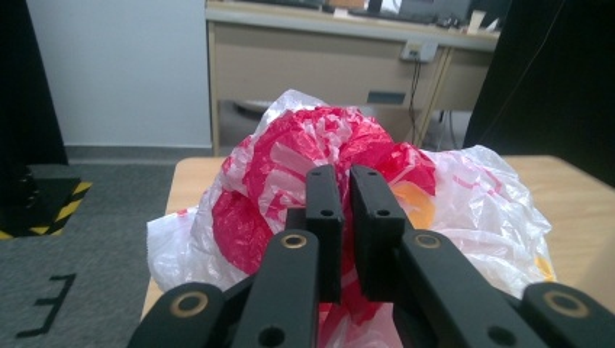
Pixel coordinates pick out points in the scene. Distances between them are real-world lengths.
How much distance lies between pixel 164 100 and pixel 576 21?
5.579 feet

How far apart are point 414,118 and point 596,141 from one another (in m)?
0.77

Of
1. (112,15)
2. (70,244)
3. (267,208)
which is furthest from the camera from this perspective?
(112,15)

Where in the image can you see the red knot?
[319, 152]

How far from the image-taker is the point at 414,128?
175.4 centimetres

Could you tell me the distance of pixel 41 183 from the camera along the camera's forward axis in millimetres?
1247

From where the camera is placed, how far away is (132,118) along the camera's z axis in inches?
54.79

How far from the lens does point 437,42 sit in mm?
1493

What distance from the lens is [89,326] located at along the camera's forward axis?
0.83 m

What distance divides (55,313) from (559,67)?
6.430 ft

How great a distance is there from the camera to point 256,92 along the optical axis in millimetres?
1477

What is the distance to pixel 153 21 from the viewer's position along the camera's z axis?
121.0cm

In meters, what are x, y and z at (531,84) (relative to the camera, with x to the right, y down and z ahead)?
(0.956, -0.377, 1.326)

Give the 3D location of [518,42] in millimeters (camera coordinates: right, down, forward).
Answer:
(879, -543, 1295)

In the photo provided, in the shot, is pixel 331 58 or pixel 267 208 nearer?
pixel 267 208

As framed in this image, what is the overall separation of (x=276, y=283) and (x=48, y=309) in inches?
43.85

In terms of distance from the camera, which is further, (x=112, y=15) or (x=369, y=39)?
(x=369, y=39)

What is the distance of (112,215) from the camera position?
1.17 metres
